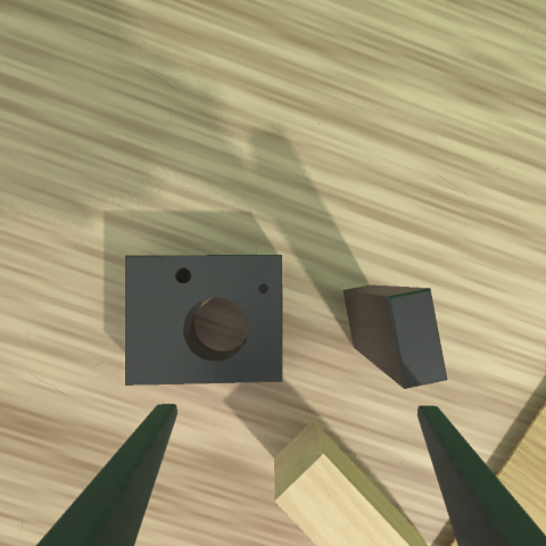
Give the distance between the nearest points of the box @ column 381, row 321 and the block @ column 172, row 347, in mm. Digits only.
32
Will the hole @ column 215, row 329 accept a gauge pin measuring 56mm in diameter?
no
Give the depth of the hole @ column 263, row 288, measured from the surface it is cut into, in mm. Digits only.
5
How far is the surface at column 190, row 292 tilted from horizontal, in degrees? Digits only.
0
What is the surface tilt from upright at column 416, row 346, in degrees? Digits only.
90
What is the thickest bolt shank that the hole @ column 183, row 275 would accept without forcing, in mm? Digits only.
7
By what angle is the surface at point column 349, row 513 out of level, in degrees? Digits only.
0
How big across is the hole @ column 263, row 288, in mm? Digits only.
4
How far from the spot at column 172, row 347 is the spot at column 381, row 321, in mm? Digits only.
95
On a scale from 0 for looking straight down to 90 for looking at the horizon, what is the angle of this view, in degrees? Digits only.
1
